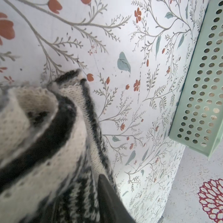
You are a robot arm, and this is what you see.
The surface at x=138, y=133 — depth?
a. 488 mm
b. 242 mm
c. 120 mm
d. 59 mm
b
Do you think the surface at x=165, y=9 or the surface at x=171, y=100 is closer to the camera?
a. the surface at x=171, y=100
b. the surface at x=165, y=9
b
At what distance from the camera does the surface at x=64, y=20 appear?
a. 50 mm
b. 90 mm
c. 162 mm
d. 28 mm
b
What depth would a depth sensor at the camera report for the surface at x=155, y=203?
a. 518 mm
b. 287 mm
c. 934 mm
a
